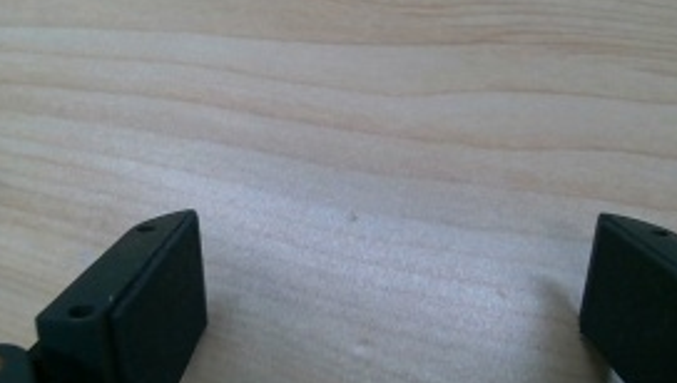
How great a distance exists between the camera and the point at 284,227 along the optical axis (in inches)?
4.40

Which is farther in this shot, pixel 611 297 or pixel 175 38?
pixel 175 38

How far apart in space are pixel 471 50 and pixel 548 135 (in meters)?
0.030

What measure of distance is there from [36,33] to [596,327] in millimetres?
147

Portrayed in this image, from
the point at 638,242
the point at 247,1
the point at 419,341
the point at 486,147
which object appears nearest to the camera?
the point at 638,242

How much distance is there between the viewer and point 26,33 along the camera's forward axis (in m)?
0.141

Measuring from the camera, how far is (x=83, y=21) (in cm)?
14.4

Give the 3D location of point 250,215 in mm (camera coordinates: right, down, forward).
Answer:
(-18, 5, 113)

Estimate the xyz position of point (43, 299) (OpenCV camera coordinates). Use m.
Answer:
(-0.057, 0.021, 0.104)

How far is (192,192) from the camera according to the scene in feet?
0.382

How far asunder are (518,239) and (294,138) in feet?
0.175

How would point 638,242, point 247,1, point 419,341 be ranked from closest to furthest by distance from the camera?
point 638,242
point 419,341
point 247,1

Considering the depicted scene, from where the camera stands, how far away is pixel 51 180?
118 millimetres

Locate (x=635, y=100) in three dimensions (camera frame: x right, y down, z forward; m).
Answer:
(0.071, -0.021, 0.128)

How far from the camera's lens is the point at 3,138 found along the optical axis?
12.5 cm

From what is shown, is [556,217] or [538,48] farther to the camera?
[538,48]

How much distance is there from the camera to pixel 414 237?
0.110 m

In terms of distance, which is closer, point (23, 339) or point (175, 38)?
point (23, 339)

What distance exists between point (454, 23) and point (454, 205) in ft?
0.177

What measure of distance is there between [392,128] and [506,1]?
0.174 feet

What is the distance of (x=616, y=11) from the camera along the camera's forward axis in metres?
0.144

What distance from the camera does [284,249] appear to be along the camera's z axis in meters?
0.109

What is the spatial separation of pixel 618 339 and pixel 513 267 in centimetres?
2.8
